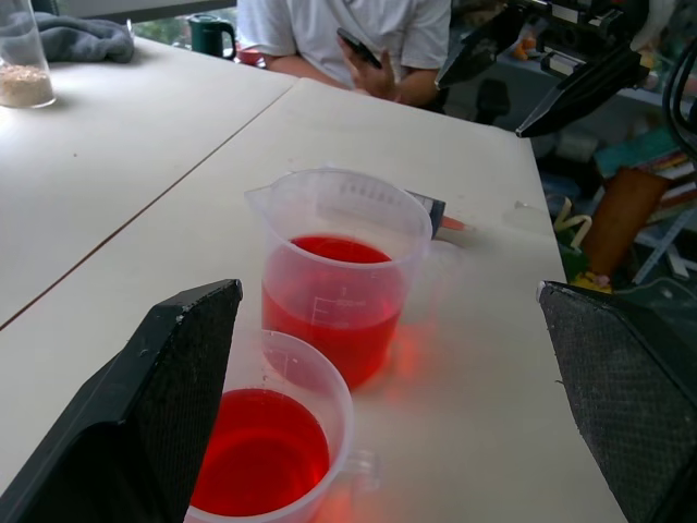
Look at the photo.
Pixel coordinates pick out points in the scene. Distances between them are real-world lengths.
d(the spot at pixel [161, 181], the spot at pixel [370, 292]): 10.9 inches
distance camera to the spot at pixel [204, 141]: 18.9 inches
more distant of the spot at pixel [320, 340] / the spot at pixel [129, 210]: The spot at pixel [129, 210]
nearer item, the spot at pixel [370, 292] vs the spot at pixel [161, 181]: The spot at pixel [370, 292]
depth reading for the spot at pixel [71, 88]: 20.5 inches
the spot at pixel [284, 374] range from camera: 7.6 inches
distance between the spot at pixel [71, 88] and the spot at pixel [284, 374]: 20.7 inches
